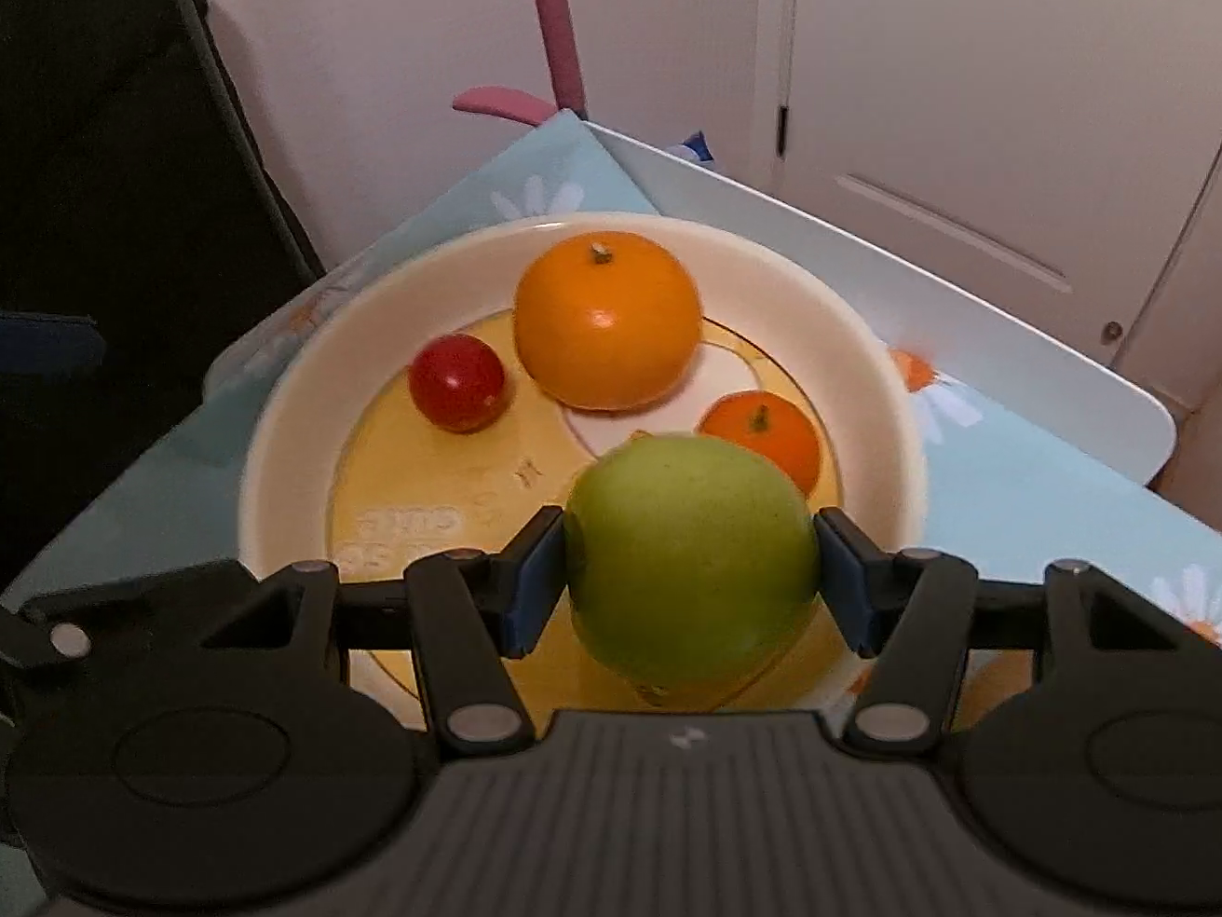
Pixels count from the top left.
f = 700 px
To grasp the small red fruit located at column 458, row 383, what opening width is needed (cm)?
3.3 cm

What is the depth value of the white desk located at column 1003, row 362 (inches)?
8.8 in

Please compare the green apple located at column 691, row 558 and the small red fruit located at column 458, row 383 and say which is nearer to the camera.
The green apple

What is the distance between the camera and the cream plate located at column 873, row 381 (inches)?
8.1 in

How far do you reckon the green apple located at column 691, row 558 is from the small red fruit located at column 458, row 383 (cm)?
12.2 cm

